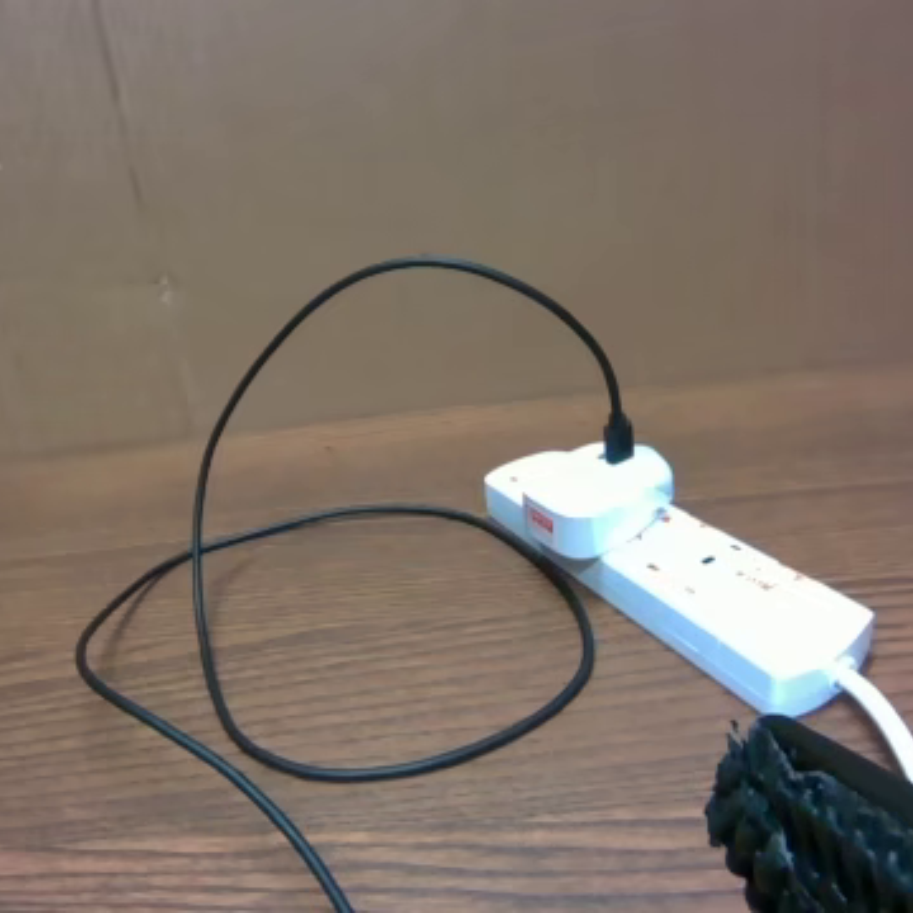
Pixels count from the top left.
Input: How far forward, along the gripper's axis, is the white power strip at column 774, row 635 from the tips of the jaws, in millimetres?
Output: 194 millimetres
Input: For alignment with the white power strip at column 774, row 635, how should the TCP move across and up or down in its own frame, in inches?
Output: 6.7 inches right, 5.0 inches down
